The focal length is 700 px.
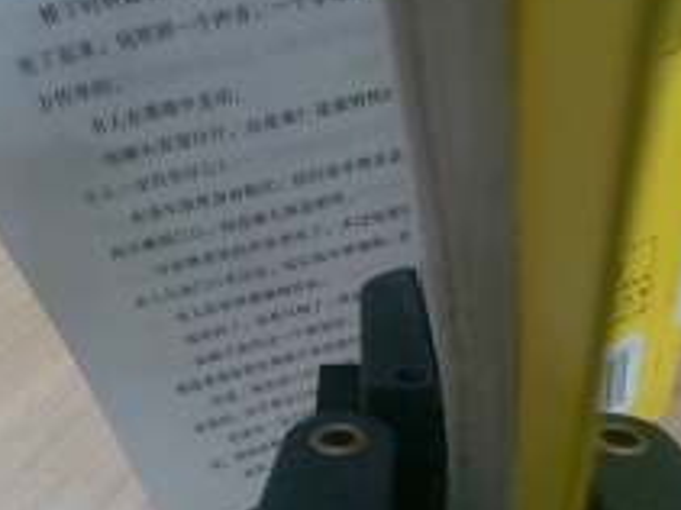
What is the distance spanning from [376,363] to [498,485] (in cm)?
2.1

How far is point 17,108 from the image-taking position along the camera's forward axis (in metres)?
0.10

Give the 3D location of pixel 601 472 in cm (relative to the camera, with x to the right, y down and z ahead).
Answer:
(2.5, 2.1, 6.5)

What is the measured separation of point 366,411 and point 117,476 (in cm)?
14.8

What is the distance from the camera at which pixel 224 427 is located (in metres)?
0.14

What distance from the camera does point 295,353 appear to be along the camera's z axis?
0.14 m

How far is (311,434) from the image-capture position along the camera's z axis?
0.07 meters

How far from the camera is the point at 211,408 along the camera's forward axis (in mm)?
143

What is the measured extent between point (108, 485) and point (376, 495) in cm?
16.2

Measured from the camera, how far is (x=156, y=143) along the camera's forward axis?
101 mm

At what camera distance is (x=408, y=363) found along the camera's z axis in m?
0.09

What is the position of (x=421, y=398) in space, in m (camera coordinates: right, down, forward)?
(0.009, 0.017, 0.080)

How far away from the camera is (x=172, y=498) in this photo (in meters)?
0.15

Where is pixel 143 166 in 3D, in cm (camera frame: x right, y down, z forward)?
(-2.8, -1.3, 10.2)

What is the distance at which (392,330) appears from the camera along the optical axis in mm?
94
